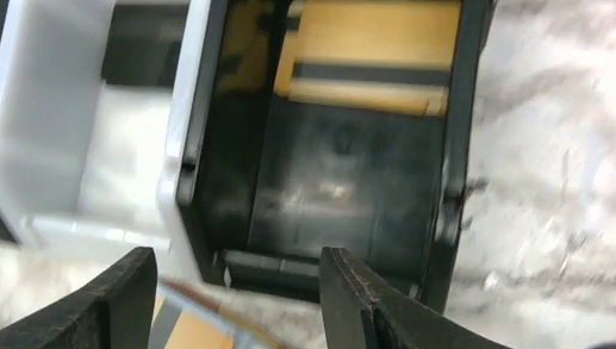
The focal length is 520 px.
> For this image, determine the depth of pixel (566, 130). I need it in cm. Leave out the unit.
27.2
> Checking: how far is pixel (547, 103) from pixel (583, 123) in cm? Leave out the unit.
1.9
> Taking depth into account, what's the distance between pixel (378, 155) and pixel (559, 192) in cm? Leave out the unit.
9.1
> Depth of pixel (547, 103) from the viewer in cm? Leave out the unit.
27.6
